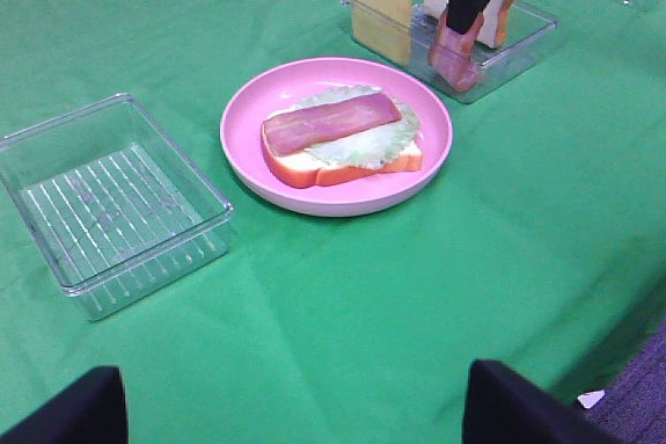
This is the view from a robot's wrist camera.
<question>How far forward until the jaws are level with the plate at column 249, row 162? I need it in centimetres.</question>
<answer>41.8</answer>
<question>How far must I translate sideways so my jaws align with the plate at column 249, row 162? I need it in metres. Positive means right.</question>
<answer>-0.034</answer>
